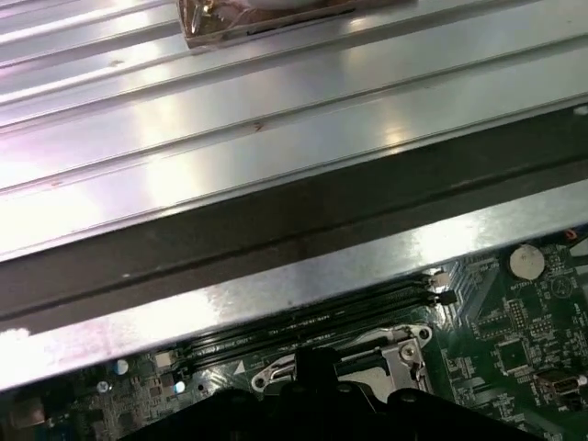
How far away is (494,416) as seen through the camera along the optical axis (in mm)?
200

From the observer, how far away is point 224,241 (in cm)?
5.4

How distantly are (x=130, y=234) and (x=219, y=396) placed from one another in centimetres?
7.3

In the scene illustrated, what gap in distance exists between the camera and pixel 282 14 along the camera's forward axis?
0.230m

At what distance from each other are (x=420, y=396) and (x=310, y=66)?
0.205m

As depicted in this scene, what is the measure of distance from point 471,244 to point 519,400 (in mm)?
198

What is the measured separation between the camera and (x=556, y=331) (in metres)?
0.204

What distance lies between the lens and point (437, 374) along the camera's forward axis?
0.200 meters

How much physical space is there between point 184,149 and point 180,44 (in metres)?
0.071

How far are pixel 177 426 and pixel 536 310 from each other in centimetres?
20.2

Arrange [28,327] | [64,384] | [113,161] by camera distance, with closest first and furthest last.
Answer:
1. [28,327]
2. [64,384]
3. [113,161]

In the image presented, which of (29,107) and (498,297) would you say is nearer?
(498,297)

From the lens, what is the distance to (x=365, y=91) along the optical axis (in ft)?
0.761

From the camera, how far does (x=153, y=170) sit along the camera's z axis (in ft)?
0.738

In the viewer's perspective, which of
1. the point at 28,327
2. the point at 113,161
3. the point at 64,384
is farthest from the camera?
the point at 113,161

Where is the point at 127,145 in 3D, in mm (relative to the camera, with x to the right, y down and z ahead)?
(-104, -50, 229)

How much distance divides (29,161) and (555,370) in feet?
1.095

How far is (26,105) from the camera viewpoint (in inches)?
9.10

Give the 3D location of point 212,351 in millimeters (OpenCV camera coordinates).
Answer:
(-43, 69, 198)

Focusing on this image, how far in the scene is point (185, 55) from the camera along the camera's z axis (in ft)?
0.776

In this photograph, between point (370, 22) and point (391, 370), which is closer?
point (391, 370)

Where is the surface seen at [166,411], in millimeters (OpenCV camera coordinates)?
(-68, 101, 196)

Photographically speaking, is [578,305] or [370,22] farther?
[370,22]
